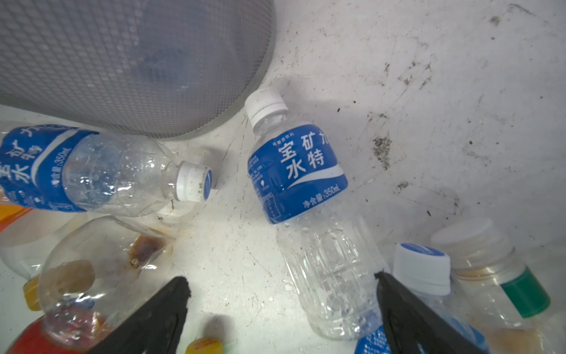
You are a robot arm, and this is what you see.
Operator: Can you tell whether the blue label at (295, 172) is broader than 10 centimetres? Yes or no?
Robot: No
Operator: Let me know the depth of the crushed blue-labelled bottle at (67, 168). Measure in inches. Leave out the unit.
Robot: 5.4
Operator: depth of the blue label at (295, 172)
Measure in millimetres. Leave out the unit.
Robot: 121
